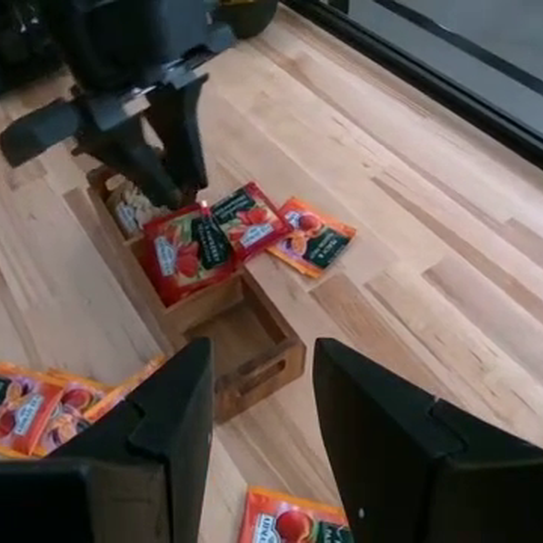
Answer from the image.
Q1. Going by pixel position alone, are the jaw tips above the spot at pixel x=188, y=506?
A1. yes

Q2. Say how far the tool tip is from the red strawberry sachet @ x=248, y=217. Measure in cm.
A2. 36.9

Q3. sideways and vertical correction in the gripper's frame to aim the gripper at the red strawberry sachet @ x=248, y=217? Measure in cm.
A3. right: 1.0, then down: 6.0

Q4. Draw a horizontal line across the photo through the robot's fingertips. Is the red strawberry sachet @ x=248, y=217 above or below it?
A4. above

